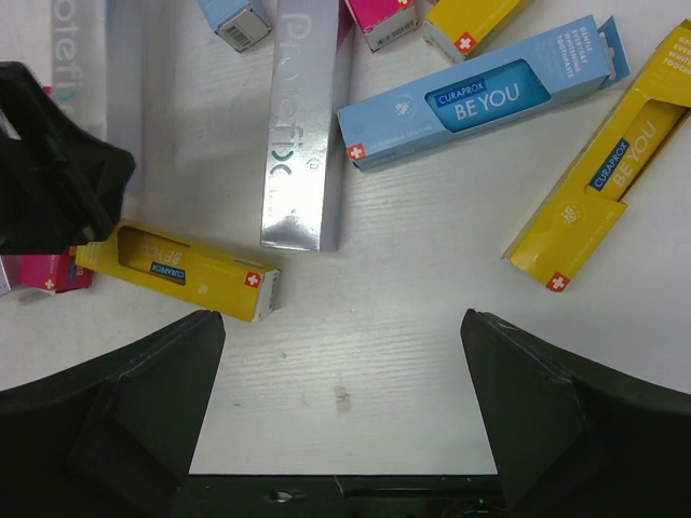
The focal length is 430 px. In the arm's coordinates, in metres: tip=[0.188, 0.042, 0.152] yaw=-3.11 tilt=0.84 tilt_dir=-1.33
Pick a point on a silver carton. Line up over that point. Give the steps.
Silver carton: pixel (306, 159)
Spot straight below the gripper: (387, 272)
Gap right in the picture ≈ -0.049 m
Gap up in the picture ≈ 0.076 m
Picture right, in the arm's axes = (cos(yaw), sin(yaw)) = (cos(-3.11), sin(-3.11)) = (-1.000, -0.032)
Picture up, in the arm's axes = (-sin(yaw), cos(yaw)) = (0.032, -1.000)
Move = gap right × picture right + gap up × picture up = -0.049 × (-1.000, -0.032) + 0.076 × (0.032, -1.000) = (0.051, -0.074) m
Target = tip + move = (0.188, 0.042) + (0.051, -0.074) = (0.239, -0.032) m
Length of the move = √(0.051² + (-0.074)²) = 0.090 m
Lined up before moving (within 0.02 m)? 0.090 ≥ 0.02, so no
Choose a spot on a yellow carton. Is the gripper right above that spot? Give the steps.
Yellow carton: pixel (581, 209)
Spot straight below the gripper: (387, 272)
Gap right in the picture ≈ 0.114 m
Gap up in the picture ≈ 0.042 m
Picture right, in the arm's axes = (cos(yaw), sin(yaw)) = (cos(-3.11), sin(-3.11)) = (-1.000, -0.032)
Picture up, in the arm's axes = (-sin(yaw), cos(yaw)) = (0.032, -1.000)
Move = gap right × picture right + gap up × picture up = 0.114 × (-1.000, -0.032) + 0.042 × (0.032, -1.000) = (-0.113, -0.046) m
Target = tip + move = (0.188, 0.042) + (-0.113, -0.046) = (0.075, -0.004) m
Length of the move = √((-0.113)² + (-0.046)²) = 0.122 m
Lined up (within 0.02 m)? 0.122 ≥ 0.02, so no
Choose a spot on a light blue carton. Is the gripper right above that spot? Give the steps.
Light blue carton: pixel (553, 69)
Spot straight below the gripper: (387, 272)
Gap right in the picture ≈ 0.099 m
Gap up in the picture ≈ 0.123 m
Picture right, in the arm's axes = (cos(yaw), sin(yaw)) = (cos(-3.11), sin(-3.11)) = (-1.000, -0.032)
Picture up, in the arm's axes = (-sin(yaw), cos(yaw)) = (0.032, -1.000)
Move = gap right × picture right + gap up × picture up = 0.099 × (-1.000, -0.032) + 0.123 × (0.032, -1.000) = (-0.095, -0.126) m
Target = tip + move = (0.188, 0.042) + (-0.095, -0.126) = (0.093, -0.084) m
Length of the move = √((-0.095)² + (-0.126)²) = 0.158 m
Lined up (within 0.02 m)? 0.158 ≥ 0.02, so no
